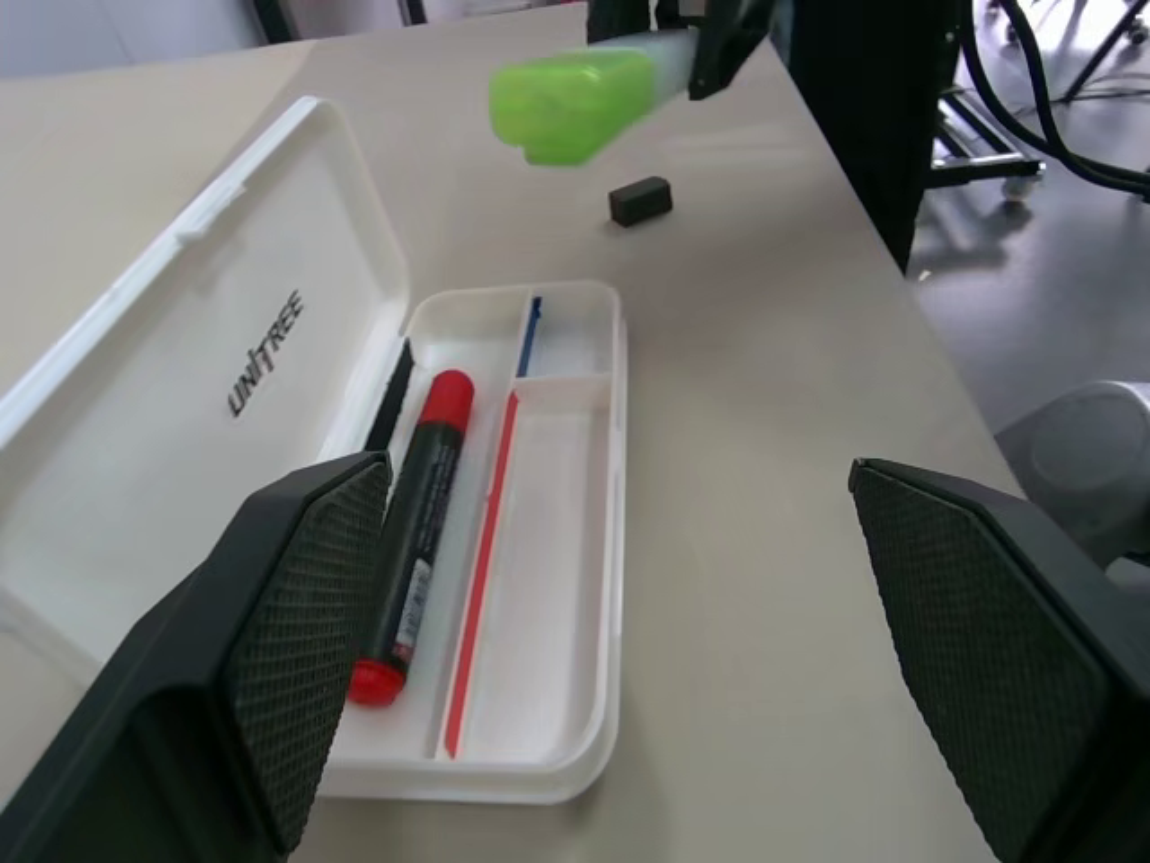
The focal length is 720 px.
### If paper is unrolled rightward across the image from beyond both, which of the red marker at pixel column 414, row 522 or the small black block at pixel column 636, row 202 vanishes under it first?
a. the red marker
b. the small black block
a

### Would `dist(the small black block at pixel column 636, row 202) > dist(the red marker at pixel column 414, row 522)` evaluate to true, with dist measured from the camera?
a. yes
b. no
a

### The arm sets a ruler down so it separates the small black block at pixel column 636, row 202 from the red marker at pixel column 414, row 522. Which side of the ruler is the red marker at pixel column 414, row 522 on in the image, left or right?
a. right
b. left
b

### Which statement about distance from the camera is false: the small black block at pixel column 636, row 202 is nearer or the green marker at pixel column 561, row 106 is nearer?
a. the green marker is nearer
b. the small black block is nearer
b

